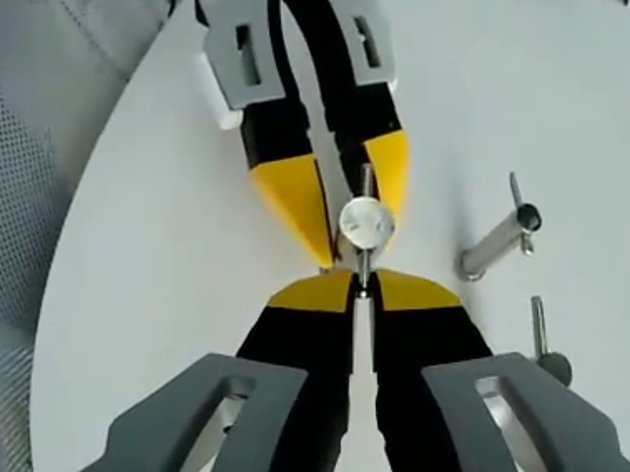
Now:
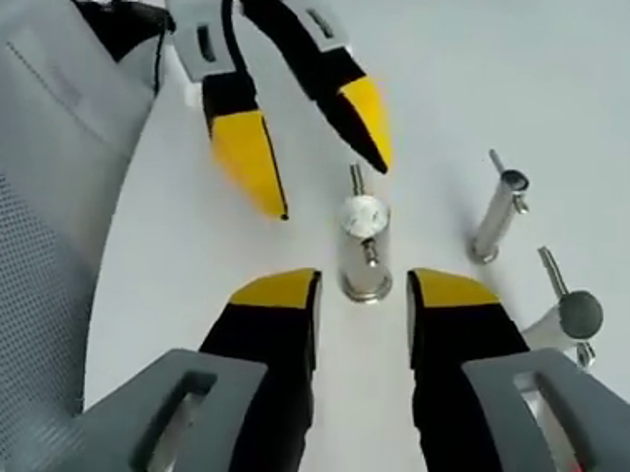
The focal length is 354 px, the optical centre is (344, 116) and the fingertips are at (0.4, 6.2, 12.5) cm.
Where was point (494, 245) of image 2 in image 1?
[484, 266]
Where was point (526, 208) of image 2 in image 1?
[531, 249]
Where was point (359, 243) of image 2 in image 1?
[355, 249]
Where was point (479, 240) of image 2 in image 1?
[470, 255]
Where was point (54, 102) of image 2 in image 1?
[60, 6]
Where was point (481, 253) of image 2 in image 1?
[468, 269]
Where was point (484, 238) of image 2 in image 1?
[476, 257]
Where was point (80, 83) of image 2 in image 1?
out of view
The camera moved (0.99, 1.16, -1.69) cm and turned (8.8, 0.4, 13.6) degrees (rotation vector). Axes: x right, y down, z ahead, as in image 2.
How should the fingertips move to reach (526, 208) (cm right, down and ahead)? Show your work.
In image 1: (531, 249)
Lens distortion: large, but it has little effect on this depth
With the camera's turn undone = (531, 249) rotated by (-8.8, -0.4, -13.6) degrees = (574, 262)
Parallax in y = 262 - 208 = 54 px
Pixels from centre = 262 - 116 = 146 px
Depth = (focal length · move down - pixels from centre · move ahead) / parallax = (354 · 1.16 - 146 · (-1.69)) / 54 = (410.64 - (-246.74)) / 54 = 657.38 / 54 = 12.2 cm
Right of the camera ≈ 7.1 cm
Down from the camera ≈ 3.6 cm
Offset = (right, down, depth) - fingertips = (7.1, 3.6, 12.2) - (0.4, 6.2, 12.5) = (6.7, -2.6, -0.3) cm
Between the fingers? no
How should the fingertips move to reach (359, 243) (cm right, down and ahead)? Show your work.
In image 1: (355, 249)
Lens distortion: small
With the camera's turn undone = (355, 249) rotated by (-8.8, -0.4, -13.6) degrees = (393, 308)
Parallax in y = 308 - 243 = 65 px
Pixels from centre = 308 - 116 = 192 px
Depth = (focal length · move down - pixels from centre · move ahead) / parallax = (354 · 1.16 - 192 · (-1.69)) / 65 = (410.64 - (-324.48)) / 65 = 735.12 / 65 = 11.3 cm
Right of the camera ≈ 0.5 cm
Down from the camera ≈ 4.3 cm
Offset = (right, down, depth) - fingertips = (0.5, 4.3, 11.3) - (0.4, 6.2, 12.5) = (0.1, -1.9, -1.2) cm
Between the fingers? no
